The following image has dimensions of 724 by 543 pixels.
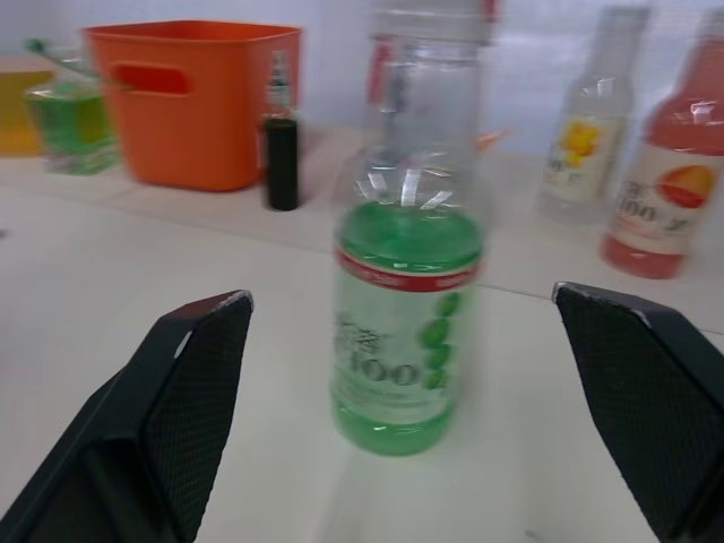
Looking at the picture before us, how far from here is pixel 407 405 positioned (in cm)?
19.9

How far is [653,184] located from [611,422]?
335 mm

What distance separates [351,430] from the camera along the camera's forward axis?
0.711 ft

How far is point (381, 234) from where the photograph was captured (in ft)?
0.548

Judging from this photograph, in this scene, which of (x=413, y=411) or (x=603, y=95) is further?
(x=603, y=95)

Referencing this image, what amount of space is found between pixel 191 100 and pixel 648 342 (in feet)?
1.437

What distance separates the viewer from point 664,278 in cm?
35.9

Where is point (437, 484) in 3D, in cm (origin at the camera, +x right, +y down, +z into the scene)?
(3.5, 10.0, 20.4)

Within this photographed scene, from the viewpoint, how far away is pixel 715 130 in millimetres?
317

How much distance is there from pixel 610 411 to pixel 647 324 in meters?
0.021

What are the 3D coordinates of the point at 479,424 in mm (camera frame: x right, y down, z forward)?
(61, 82, 229)

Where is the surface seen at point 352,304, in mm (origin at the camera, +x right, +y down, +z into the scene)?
(-3, 15, 181)

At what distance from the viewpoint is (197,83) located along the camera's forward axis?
0.407 m

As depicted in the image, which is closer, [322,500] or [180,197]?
[322,500]

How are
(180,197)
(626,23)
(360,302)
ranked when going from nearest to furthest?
(360,302) < (626,23) < (180,197)

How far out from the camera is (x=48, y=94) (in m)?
0.464

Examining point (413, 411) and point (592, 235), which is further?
point (592, 235)

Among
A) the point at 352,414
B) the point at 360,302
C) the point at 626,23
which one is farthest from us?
the point at 626,23

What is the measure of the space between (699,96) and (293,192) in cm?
33.8

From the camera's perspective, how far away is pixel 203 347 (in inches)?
2.88

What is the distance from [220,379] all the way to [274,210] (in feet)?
1.239

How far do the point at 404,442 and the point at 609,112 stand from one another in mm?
363

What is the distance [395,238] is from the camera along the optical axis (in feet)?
0.542
